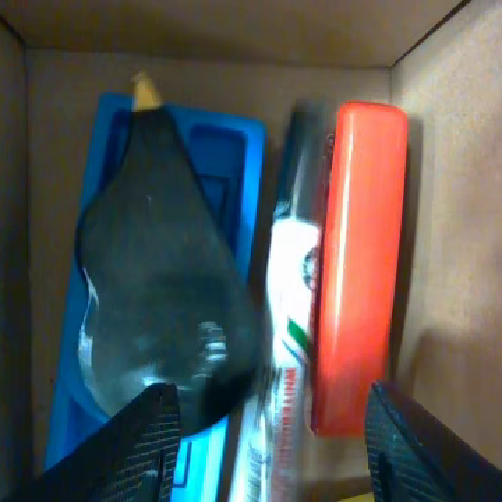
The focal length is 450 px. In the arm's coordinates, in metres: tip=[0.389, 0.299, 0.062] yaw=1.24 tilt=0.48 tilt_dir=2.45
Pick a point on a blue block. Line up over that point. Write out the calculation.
Blue block: pixel (222, 137)
Where the gripper would land: (251, 382)
Error right in the image ≈ -0.007 m
Error up in the image ≈ 0.070 m
Image right, in the arm's axes = (cos(yaw), sin(yaw)) = (cos(1.24), sin(1.24)) = (0.325, 0.946)
Image up, in the arm's axes = (-sin(yaw), cos(yaw)) = (-0.946, 0.325)
Move = error right × image right + error up × image up = -0.007 × (0.325, 0.946) + 0.070 × (-0.946, 0.325) = (-0.068, 0.016) m
Target = tip + move = (0.389, 0.299) + (-0.068, 0.016) = (0.321, 0.315) m
Length of the move = √((-0.068)² + 0.016²) = 0.070 m
Lined up to begin with (within 0.02 m)? 0.070 ≥ 0.02, so no
